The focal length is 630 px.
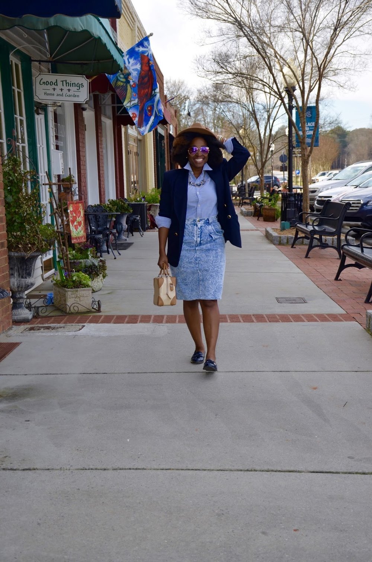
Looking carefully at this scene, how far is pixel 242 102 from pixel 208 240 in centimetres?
2460

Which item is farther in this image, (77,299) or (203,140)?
(77,299)

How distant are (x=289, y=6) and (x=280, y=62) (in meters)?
1.56

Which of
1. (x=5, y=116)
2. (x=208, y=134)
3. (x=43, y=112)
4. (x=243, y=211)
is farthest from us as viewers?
(x=243, y=211)

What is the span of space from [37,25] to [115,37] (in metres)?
9.07

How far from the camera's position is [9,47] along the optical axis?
7496 millimetres

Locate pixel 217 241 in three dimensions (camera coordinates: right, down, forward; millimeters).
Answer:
(240, -305, 4863)

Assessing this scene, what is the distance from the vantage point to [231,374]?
4887mm

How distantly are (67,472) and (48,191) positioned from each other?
6.99 meters

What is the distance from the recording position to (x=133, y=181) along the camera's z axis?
20.6 metres

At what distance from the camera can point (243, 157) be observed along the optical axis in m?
4.80

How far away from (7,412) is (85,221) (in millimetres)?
7902

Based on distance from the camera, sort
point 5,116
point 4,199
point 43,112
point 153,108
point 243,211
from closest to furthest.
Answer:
point 4,199, point 5,116, point 43,112, point 153,108, point 243,211

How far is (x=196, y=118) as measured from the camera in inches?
2194

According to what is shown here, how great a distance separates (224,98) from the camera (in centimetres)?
2773

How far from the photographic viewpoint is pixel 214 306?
4.93m

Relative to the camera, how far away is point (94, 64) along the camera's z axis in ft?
28.5

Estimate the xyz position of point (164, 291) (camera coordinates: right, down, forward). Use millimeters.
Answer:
(-161, 78, 4738)

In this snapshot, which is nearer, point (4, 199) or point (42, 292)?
point (4, 199)

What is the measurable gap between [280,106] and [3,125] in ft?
70.7

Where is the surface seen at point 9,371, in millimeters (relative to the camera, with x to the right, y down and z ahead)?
(-1392, 714, 4969)

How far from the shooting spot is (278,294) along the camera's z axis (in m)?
7.89

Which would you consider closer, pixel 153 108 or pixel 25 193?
pixel 25 193
